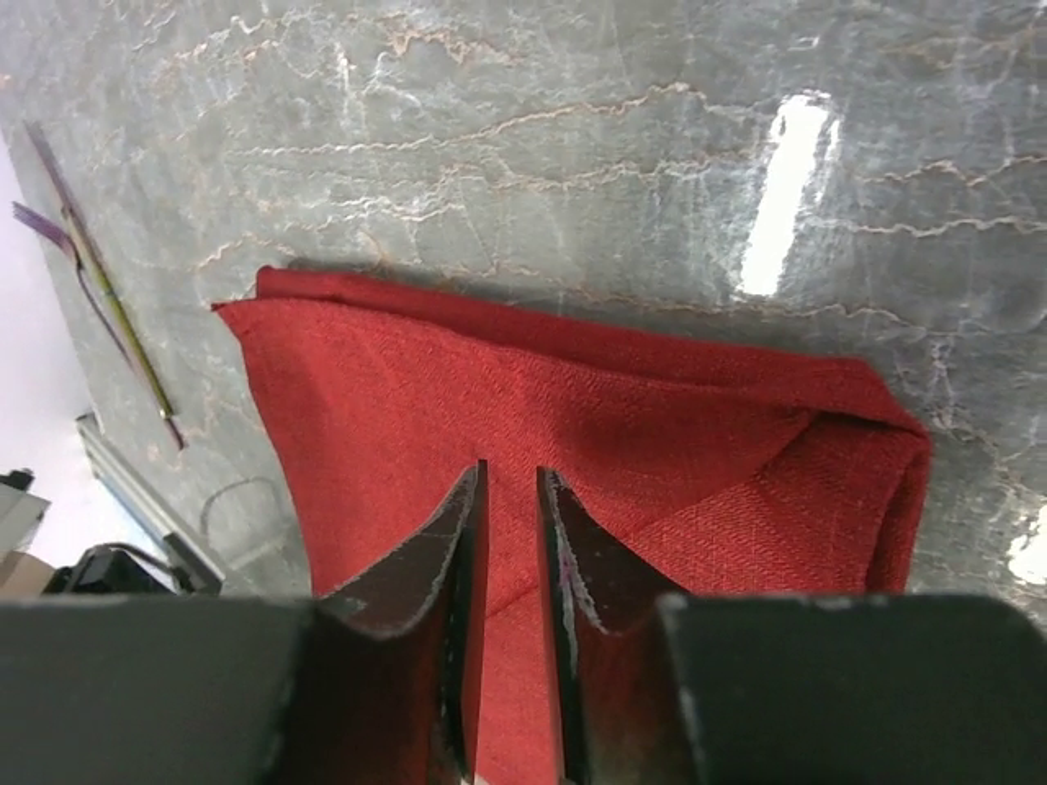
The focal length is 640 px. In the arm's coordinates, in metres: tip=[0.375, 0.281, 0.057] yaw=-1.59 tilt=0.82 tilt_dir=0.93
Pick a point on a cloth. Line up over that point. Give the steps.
Cloth: at (754, 470)
Where the gripper would land: (593, 432)
Offset right in the picture ~ 0.043 m
Offset up in the picture ~ 0.004 m
Picture right, in the arm's axes = (cos(yaw), sin(yaw)) = (cos(-1.59), sin(-1.59)) = (-0.019, -1.000)
Picture up, in the arm's axes = (-sin(yaw), cos(yaw)) = (1.000, -0.019)
Move = offset right * picture right + offset up * picture up = 0.043 * (-0.019, -1.000) + 0.004 * (1.000, -0.019) = (0.003, -0.043) m
Goal = tip + move = (0.375, 0.281) + (0.003, -0.043) = (0.378, 0.238) m
Length of the move = sqrt(0.003**2 + (-0.043)**2) = 0.043 m
Lined up before the move (within 0.02 m)? 0.043 >= 0.02, so no
